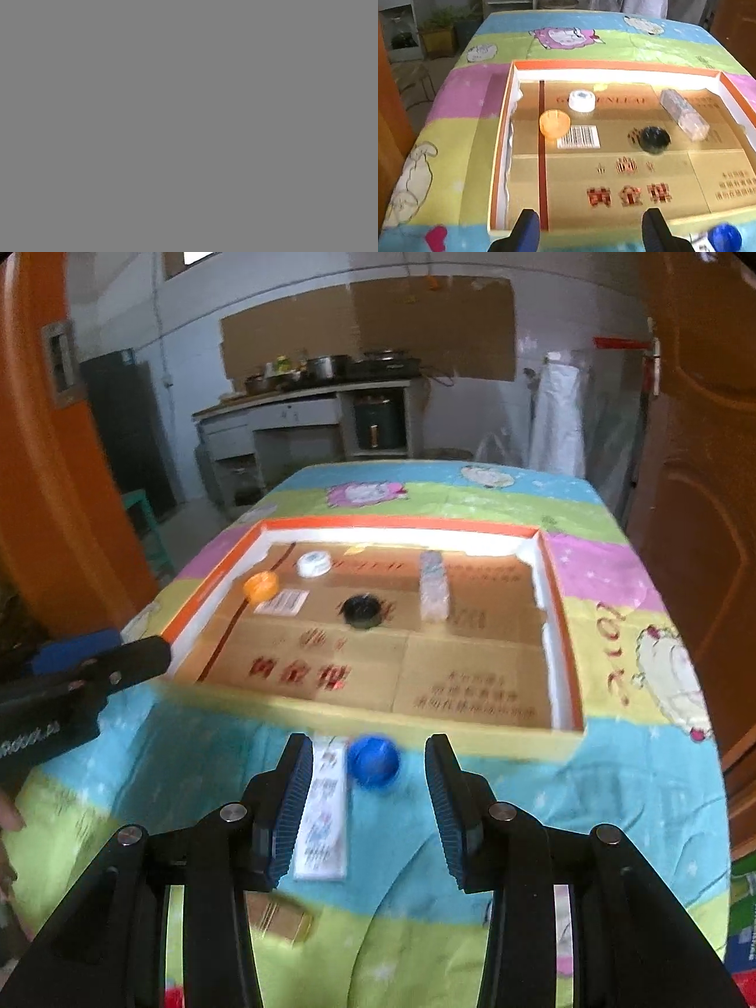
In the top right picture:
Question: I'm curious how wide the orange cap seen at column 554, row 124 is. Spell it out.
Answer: Three centimetres.

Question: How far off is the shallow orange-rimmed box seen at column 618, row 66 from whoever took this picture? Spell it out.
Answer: Thirty-four centimetres.

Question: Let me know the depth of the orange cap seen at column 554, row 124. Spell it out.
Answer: Twenty-six centimetres.

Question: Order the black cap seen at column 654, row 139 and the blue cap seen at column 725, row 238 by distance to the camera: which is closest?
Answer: The blue cap.

